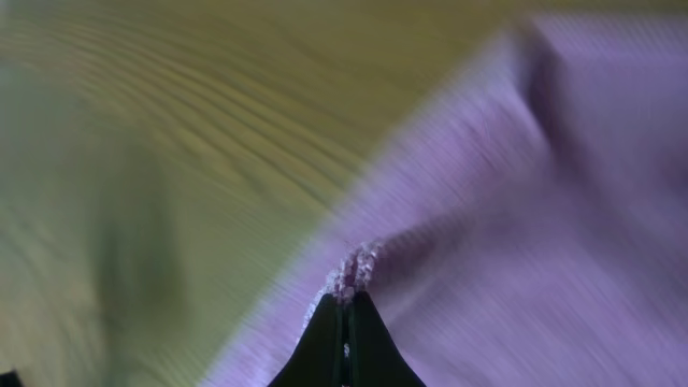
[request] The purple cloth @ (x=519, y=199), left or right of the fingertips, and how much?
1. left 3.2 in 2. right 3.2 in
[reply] 2. right 3.2 in
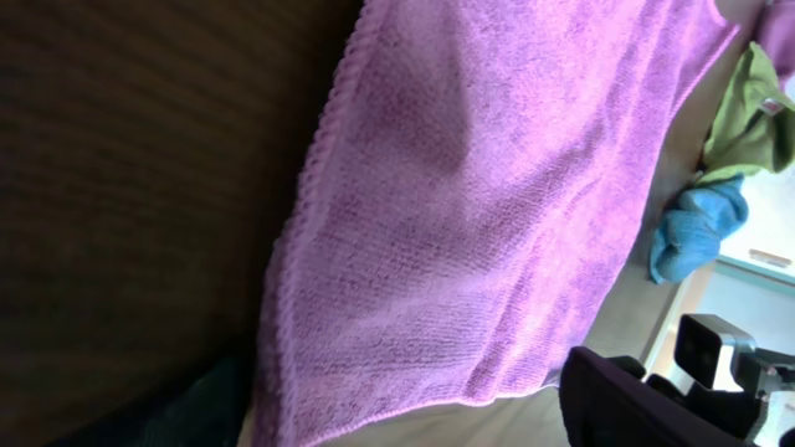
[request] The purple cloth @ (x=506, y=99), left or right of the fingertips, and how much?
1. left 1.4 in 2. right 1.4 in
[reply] 2. right 1.4 in
